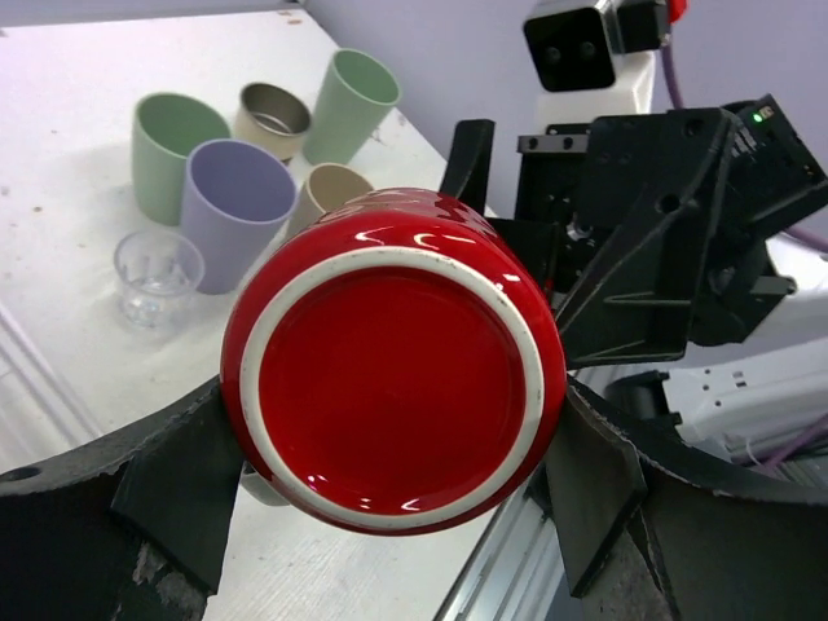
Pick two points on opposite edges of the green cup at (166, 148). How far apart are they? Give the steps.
Real span ≈ 10.7 cm
Edges: (136, 200), (195, 100)
Span in the image = √((195 − 136)² + (200 − 100)²) = 116 px
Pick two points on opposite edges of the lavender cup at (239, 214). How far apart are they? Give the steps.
Real span ≈ 12.8 cm
Edges: (239, 141), (239, 283)
Span in the image = 283 − 141 = 142 px
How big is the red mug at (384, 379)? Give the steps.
Real span ≈ 7.9 cm
Edges: (259, 473), (526, 273)
Span in the image = √((526 − 259)² + (473 − 273)²) = 334 px
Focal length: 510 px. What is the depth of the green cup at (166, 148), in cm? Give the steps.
Distance = focal length × real span ÷ span in the image = 510 × 10.7 ÷ 116 = 47.0 cm
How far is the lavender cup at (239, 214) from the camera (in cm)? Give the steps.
Distance = focal length × real span ÷ span in the image = 510 × 12.8 ÷ 142 = 46.0 cm
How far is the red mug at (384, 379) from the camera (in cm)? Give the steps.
Distance = focal length × real span ÷ span in the image = 510 × 7.9 ÷ 334 = 12.1 cm
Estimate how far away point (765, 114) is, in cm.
24.7
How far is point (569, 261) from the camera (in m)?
0.256
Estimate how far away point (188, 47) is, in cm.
62.2
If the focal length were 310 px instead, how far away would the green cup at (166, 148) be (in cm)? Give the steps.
Distance = focal length × real span ÷ span in the image = 310 × 10.7 ÷ 116 = 28.6 cm
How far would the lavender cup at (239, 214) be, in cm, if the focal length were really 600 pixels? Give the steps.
Distance = focal length × real span ÷ span in the image = 600 × 12.8 ÷ 142 = 54.1 cm
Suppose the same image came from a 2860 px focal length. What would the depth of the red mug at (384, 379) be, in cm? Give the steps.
Distance = focal length × real span ÷ span in the image = 2860 × 7.9 ÷ 334 = 67.6 cm
